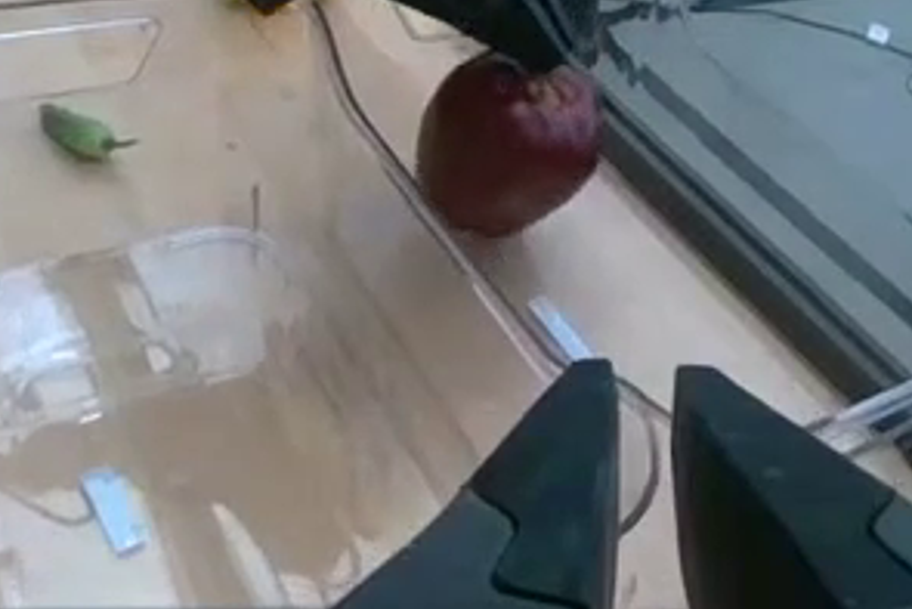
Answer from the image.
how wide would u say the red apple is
0.074 metres
